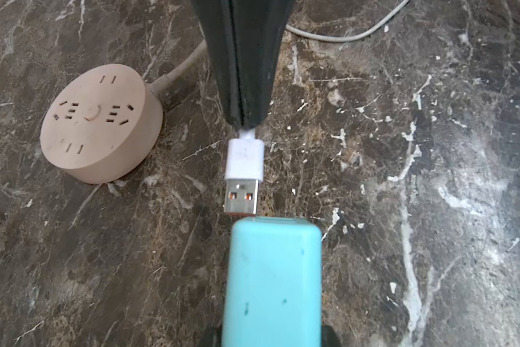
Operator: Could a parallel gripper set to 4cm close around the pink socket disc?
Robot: no
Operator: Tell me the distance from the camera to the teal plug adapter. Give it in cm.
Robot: 7.9
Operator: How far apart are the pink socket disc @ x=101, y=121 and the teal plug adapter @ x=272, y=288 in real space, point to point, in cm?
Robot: 22.9
